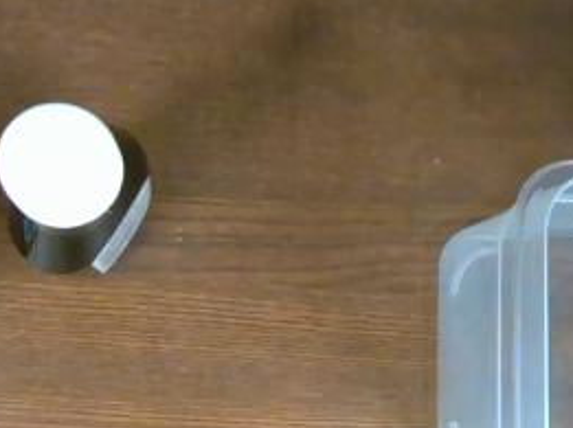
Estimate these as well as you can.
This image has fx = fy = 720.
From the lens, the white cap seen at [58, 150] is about 17.8 cm away.
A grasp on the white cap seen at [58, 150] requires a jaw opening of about 3.0 cm.
